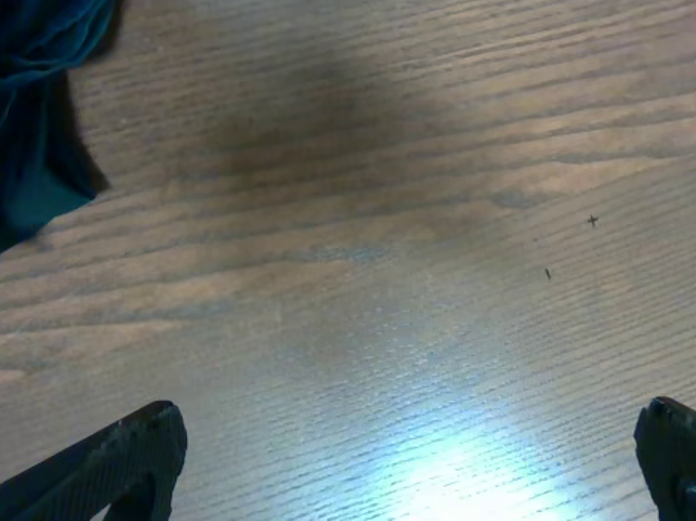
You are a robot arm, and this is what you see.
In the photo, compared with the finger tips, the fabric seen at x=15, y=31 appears higher.
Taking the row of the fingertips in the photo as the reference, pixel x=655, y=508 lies below it.
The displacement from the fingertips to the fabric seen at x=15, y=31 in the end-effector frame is 14.9 centimetres left, 6.8 centimetres up and 12.6 centimetres forward.
